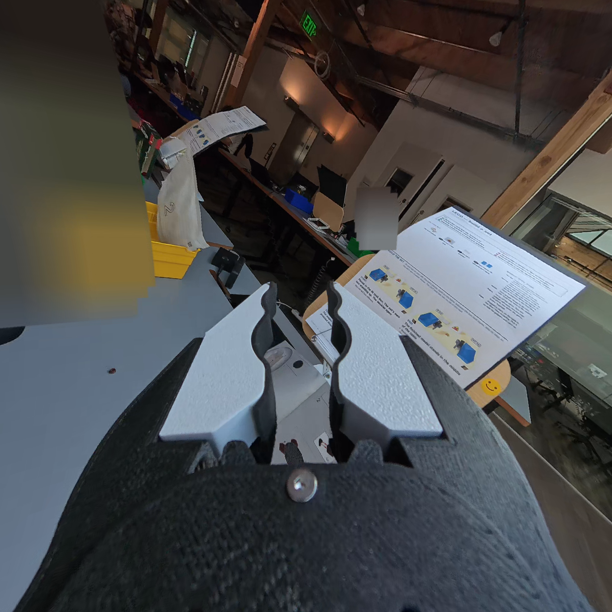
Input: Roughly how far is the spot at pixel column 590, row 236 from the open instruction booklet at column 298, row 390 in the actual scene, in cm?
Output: 449.4
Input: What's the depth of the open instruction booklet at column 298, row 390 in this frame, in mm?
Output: 408
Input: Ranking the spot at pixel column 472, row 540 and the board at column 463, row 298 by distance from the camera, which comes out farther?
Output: board at column 463, row 298
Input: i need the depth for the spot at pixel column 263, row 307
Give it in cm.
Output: 11.0
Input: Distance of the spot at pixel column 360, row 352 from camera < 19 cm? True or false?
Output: True
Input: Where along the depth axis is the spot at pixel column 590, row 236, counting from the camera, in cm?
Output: 310.9
